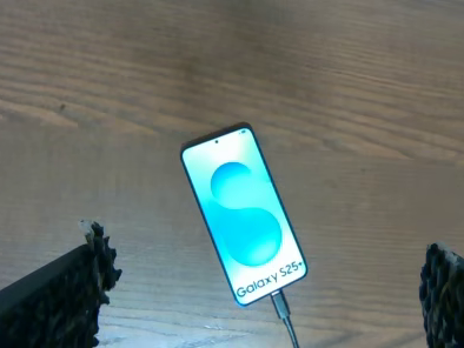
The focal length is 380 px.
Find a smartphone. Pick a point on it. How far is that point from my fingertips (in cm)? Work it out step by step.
Where the fingertips would meet: at (265, 271), depth ≈ 9.5 cm
Smartphone: at (249, 225), depth ≈ 36.5 cm
Forward = object depth − fingertip depth = 36.5 − 9.5 = 27.0 cm
Right of the fingertips ≈ -1.8 cm
Down from the fingertips ≈ 5.1 cm
Straight-line distance = √(forward² + right² + down²) = √(27.0² + (-1.8)² + 5.1²) = 27.5 cm
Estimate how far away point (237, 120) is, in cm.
39.2
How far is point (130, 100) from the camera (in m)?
0.372
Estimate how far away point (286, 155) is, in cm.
39.7
